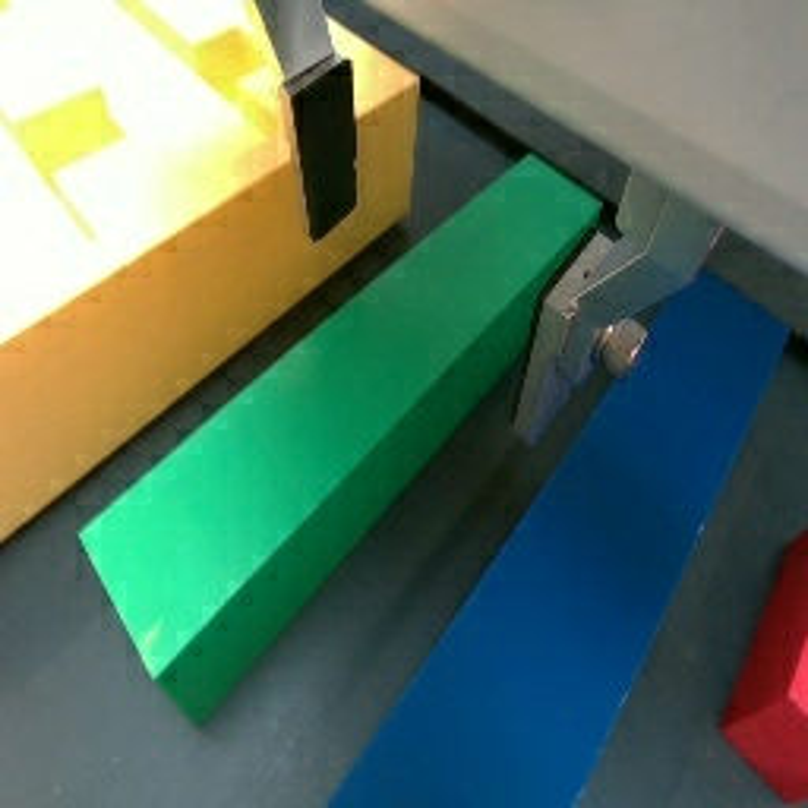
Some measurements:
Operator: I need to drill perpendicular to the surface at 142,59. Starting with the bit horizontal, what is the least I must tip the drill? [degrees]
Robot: 89
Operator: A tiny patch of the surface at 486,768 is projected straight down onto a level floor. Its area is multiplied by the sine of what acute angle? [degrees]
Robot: 89
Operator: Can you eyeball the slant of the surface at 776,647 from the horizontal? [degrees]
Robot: 89
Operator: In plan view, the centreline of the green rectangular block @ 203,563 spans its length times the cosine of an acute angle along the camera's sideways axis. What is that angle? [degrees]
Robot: 46
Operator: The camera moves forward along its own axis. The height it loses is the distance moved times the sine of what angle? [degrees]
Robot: 52
